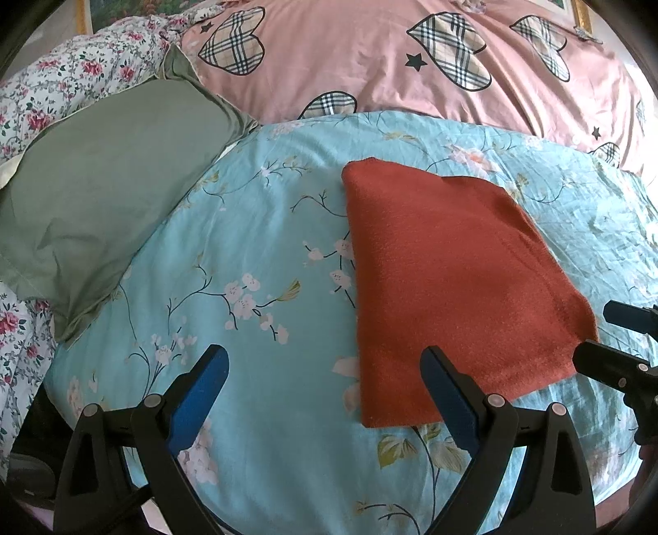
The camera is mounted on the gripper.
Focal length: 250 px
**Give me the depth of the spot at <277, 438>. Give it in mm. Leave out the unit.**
159

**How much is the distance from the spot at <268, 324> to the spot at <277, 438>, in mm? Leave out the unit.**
105

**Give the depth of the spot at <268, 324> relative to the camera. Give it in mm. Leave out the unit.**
230

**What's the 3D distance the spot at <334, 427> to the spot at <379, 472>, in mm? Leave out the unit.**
49

